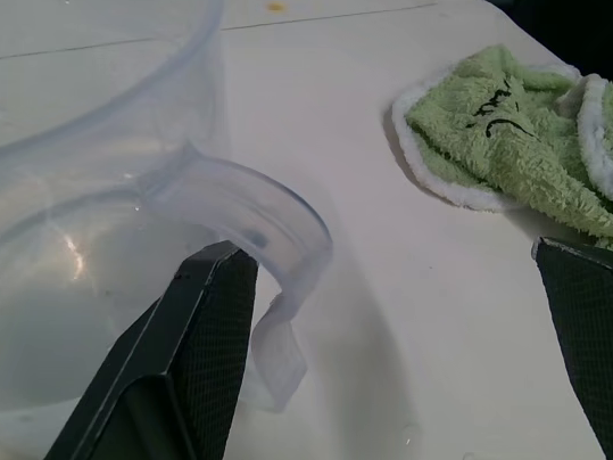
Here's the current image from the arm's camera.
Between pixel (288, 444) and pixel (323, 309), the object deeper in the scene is pixel (323, 309).
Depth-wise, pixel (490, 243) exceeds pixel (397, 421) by 0.052 m.
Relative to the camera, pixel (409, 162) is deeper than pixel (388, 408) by 0.073 m.
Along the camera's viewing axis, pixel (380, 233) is 0.190 m out.
